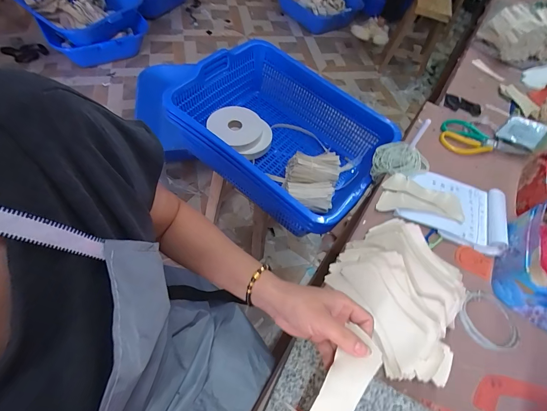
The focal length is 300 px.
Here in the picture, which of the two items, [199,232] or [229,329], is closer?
[199,232]

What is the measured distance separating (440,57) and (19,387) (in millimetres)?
2552

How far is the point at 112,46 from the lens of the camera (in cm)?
162.5

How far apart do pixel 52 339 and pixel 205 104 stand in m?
0.746

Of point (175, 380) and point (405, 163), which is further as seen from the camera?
point (405, 163)

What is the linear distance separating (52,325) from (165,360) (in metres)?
0.261

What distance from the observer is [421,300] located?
45.6cm

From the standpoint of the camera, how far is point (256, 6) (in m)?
2.444

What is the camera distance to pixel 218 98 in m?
0.899

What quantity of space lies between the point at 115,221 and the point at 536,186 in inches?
28.36

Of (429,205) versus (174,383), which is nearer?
(174,383)

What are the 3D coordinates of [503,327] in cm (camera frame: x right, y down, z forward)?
(36.9, 19.5, 48.6)

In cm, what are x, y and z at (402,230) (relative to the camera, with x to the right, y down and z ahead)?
(21.1, 4.0, 49.6)

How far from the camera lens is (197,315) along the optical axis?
1.586ft

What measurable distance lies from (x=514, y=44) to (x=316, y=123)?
58.3 cm

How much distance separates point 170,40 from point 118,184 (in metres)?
2.020

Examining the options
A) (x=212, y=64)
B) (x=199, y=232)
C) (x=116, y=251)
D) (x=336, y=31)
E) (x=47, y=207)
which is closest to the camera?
(x=47, y=207)

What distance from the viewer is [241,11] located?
229.1 cm

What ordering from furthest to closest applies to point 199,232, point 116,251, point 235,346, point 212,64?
point 212,64
point 235,346
point 199,232
point 116,251

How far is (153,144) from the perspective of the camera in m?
0.314

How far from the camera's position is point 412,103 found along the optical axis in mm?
1817

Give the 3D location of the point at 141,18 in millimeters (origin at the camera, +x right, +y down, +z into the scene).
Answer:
(-728, -1027, 1669)

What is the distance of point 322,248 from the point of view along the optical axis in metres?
1.267
